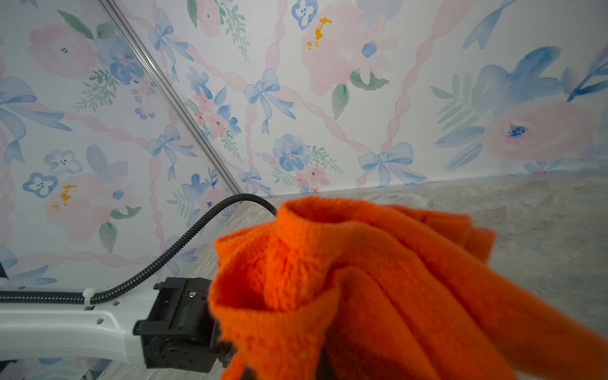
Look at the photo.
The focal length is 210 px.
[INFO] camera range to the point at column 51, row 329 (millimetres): 209
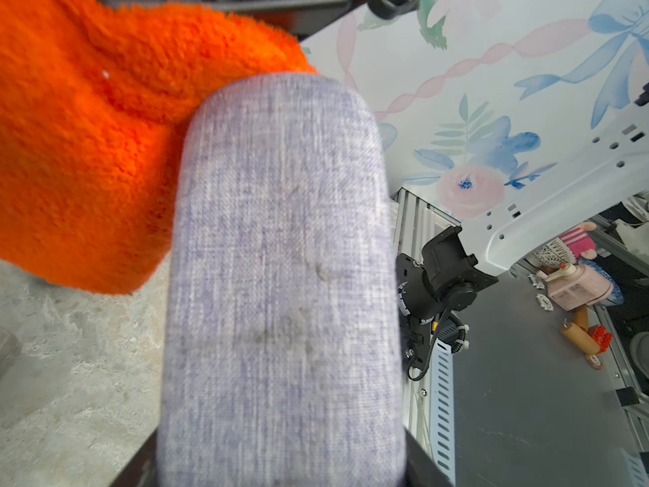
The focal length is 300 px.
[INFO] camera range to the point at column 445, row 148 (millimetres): 673
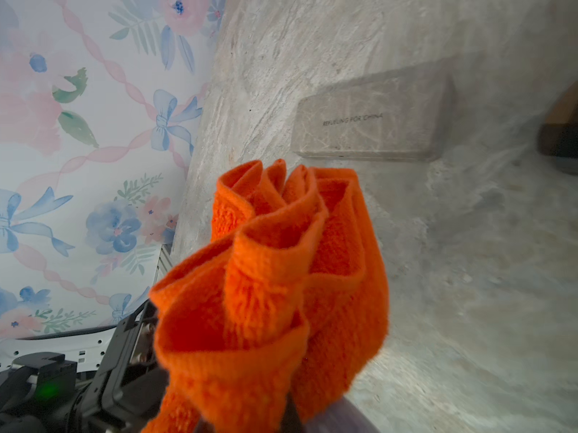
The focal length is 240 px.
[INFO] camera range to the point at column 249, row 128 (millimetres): 449
